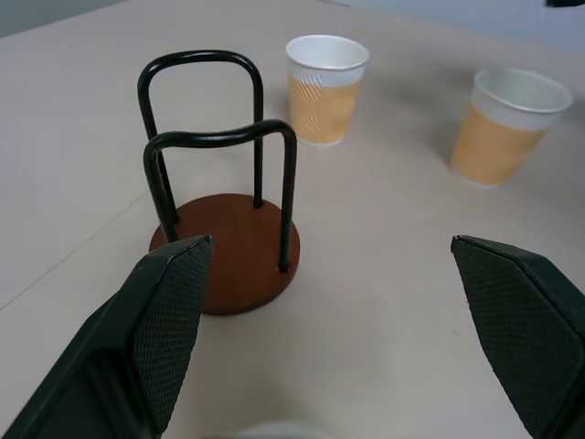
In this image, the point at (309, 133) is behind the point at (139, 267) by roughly 27cm.
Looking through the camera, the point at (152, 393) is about 7cm away.
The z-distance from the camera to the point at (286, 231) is 21cm.
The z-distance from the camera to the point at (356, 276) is 25cm.
